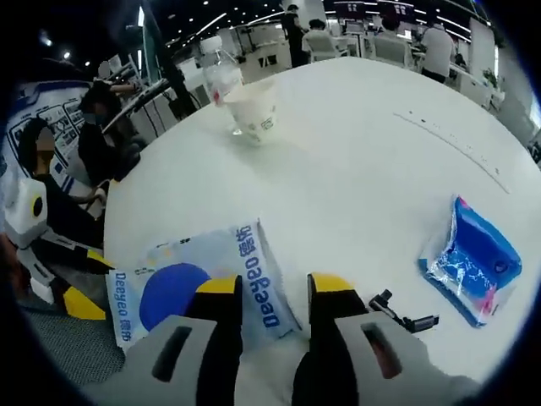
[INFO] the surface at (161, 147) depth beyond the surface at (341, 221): 20.7 centimeters
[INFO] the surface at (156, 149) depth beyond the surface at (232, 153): 10.7 centimeters
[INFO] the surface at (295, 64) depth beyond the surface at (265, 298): 254.8 centimeters
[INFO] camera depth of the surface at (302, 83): 41.2 centimeters
